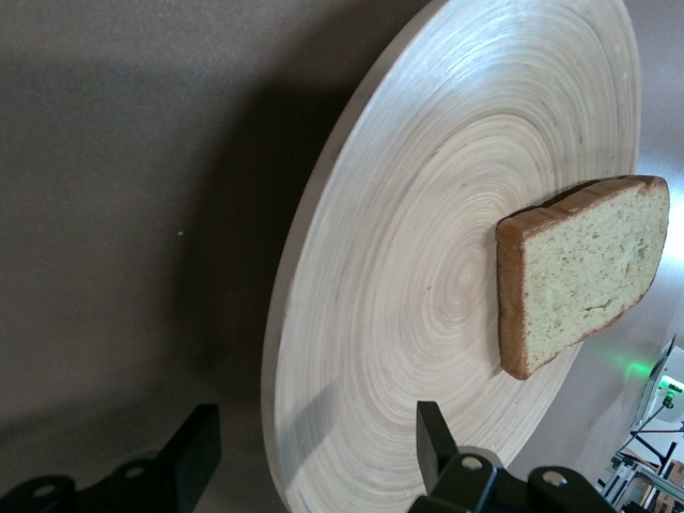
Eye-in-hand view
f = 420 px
Operator: The bread — depth? Write numbers in words. It may not be in the frame, in which case answer null.
Robot: Twenty-seven centimetres
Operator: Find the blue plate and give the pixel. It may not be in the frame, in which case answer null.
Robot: null
Operator: Tell me the distance from the viewpoint to the plate @ <406, 300>. Write numbers in words. It may not be in the frame, in which case answer null.
Robot: Twenty centimetres
Operator: Depth estimate for the surface at <276, 313>, please. Write numbers in words.
Robot: Twelve centimetres
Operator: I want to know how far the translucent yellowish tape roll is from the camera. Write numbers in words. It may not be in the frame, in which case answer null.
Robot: null
Operator: Please tell me the depth of the surface at <437, 319> as seen from the camera. Write numbers in words.
Robot: Twenty-three centimetres
